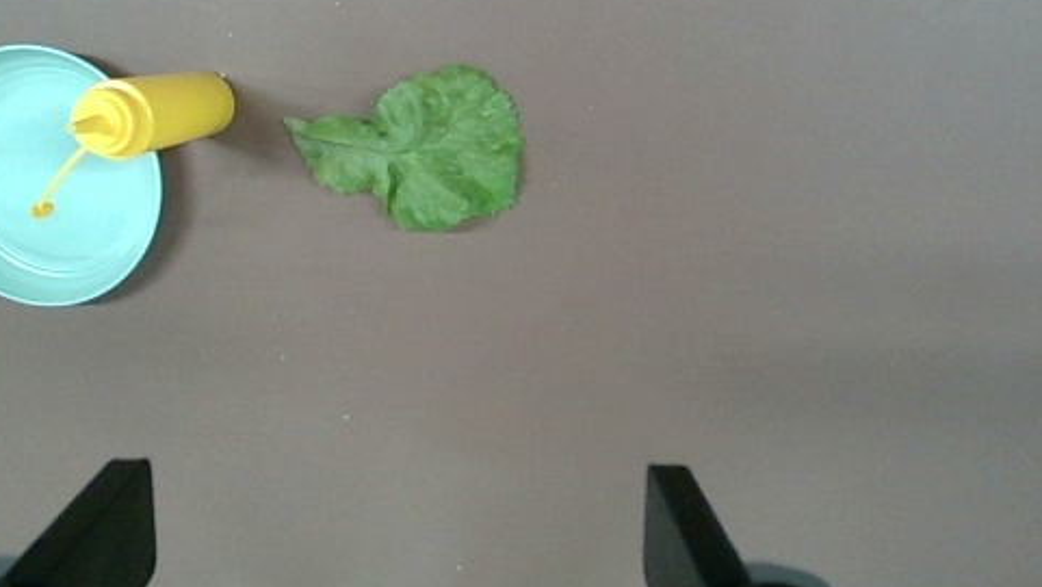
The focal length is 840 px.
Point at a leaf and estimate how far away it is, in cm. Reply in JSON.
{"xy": [440, 144], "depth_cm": 59.4}
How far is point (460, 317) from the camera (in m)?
0.62
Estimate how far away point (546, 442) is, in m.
0.63
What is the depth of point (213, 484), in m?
0.67
